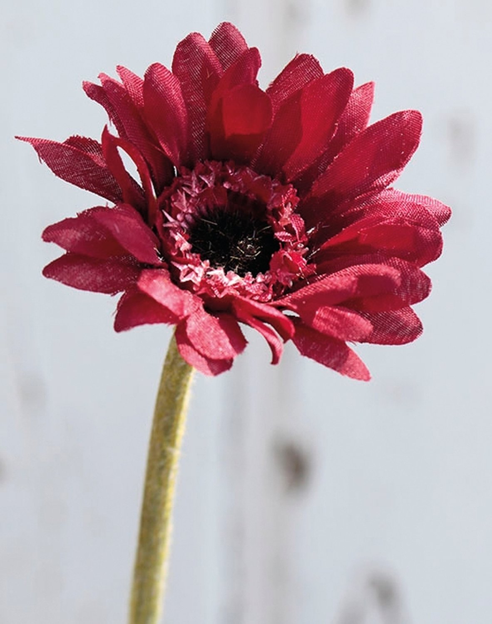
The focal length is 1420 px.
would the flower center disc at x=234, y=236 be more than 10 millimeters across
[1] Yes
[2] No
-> [1] Yes
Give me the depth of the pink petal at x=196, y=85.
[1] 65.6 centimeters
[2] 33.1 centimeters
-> [2] 33.1 centimeters
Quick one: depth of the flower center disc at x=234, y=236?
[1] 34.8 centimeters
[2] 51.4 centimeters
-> [1] 34.8 centimeters
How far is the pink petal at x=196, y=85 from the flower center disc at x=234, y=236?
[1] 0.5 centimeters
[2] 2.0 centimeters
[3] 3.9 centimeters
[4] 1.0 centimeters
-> [3] 3.9 centimeters
